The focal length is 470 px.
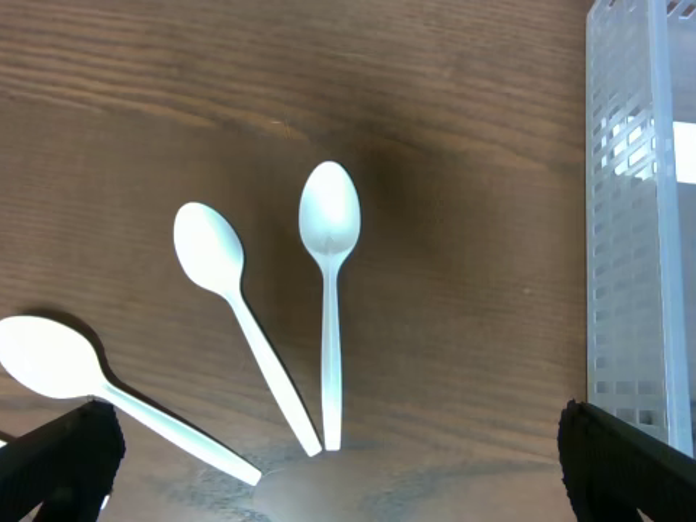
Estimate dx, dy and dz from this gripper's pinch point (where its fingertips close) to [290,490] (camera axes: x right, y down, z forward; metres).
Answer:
(-0.028, 0.092, 0.161)

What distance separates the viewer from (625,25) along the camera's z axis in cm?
28.3

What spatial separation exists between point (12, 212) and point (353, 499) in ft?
0.88

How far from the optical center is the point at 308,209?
28.8 cm

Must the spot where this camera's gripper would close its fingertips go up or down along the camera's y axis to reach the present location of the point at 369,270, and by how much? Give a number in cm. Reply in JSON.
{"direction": "up", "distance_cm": 2.8}

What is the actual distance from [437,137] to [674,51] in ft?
0.62

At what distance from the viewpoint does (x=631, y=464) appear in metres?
0.07

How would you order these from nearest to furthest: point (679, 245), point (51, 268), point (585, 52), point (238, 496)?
point (679, 245) < point (238, 496) < point (51, 268) < point (585, 52)

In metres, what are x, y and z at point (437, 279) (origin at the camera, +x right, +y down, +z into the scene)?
(0.054, 0.011, 0.291)

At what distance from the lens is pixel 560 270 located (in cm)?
29.8

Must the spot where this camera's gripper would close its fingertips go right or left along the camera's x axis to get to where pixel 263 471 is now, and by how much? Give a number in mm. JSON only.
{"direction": "left", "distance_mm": 43}

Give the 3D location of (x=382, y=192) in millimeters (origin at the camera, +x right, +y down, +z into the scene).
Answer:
(21, -44, 303)

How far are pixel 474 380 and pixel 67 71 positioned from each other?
0.33 m

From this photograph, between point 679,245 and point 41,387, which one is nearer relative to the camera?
point 679,245

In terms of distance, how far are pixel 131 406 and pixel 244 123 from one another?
0.19 metres

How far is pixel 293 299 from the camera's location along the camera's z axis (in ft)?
0.93

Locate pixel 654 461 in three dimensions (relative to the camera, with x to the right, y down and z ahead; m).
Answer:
(0.044, 0.029, 0.068)

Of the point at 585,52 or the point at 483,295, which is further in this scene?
the point at 585,52

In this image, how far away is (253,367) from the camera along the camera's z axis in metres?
0.27

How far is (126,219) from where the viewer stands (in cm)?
28.8

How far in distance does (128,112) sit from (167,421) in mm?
199

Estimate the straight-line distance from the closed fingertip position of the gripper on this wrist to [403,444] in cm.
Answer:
18.8

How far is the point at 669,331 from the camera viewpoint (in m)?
0.20

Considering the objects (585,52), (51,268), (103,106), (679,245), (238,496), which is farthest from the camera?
(585,52)

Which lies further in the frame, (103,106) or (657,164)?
(103,106)

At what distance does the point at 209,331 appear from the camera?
0.899ft

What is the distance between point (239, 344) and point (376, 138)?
0.16 meters
